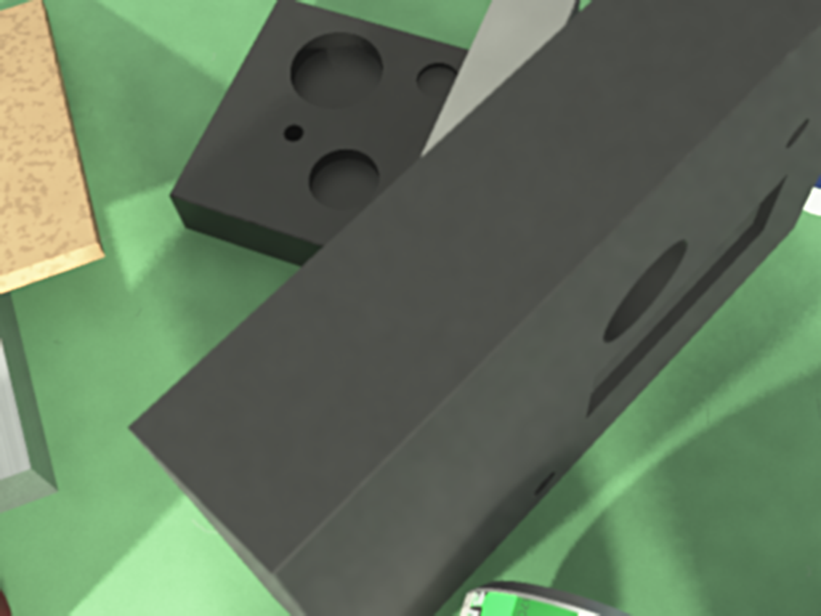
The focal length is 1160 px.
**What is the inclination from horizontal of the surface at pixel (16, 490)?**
about 90°

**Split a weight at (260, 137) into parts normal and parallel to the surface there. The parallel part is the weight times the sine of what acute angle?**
about 0°

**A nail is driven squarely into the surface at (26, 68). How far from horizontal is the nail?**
about 77°

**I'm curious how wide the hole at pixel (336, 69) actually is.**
about 3.4 centimeters

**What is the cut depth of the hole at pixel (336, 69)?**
about 0.8 centimeters

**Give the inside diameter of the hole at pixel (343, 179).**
about 2.5 centimeters

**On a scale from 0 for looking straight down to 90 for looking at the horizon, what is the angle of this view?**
about 25°

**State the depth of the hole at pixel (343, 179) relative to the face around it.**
about 0.7 centimeters

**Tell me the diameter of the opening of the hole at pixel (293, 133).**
about 0.7 centimeters

